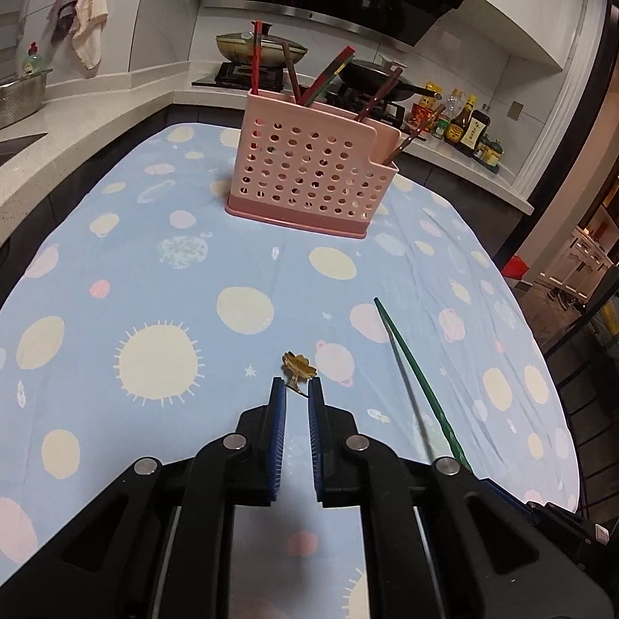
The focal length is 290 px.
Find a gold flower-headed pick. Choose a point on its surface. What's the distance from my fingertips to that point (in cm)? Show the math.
Where the fingertips would meet: at (295, 385), depth: about 13.1 cm
Gold flower-headed pick: at (296, 368), depth: about 21.6 cm
Forward = object depth - fingertip depth = 21.6 - 13.1 = 8.5 cm
Right of the fingertips: about 0.1 cm
Down from the fingertips: about 1.0 cm
Distance = sqrt(forward^2 + right^2 + down^2) = sqrt(8.5^2 + 0.1^2 + 1.0^2) = 8.6 cm
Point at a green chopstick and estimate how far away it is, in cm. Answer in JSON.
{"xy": [437, 409], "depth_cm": 22.7}
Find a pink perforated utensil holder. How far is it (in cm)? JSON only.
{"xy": [310, 168], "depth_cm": 29.0}
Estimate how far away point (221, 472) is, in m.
0.066
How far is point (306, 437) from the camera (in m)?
0.190
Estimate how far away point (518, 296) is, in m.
2.002
